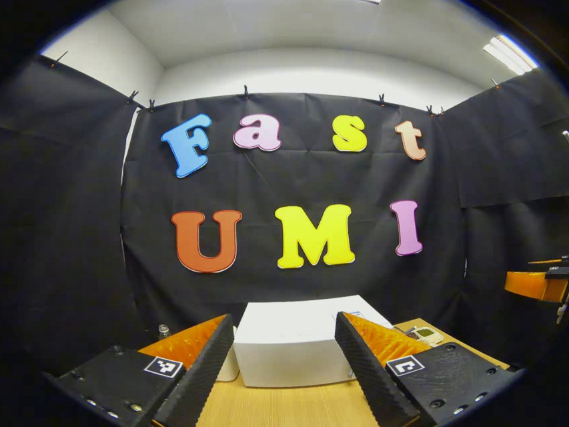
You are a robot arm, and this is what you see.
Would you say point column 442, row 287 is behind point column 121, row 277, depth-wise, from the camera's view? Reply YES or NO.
YES
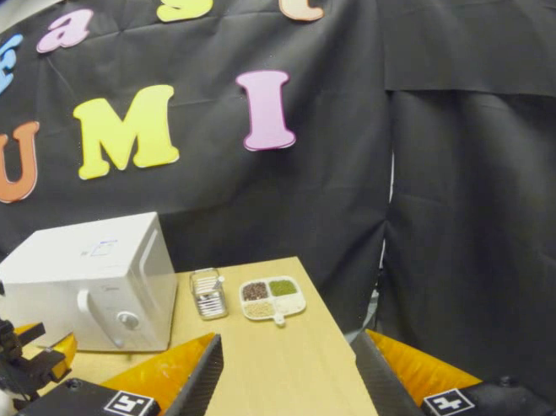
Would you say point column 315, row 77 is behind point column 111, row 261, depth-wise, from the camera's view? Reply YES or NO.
YES
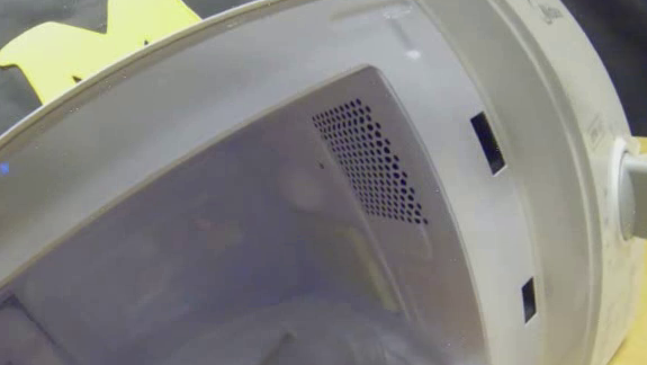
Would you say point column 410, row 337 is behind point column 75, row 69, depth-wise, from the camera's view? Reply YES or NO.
NO
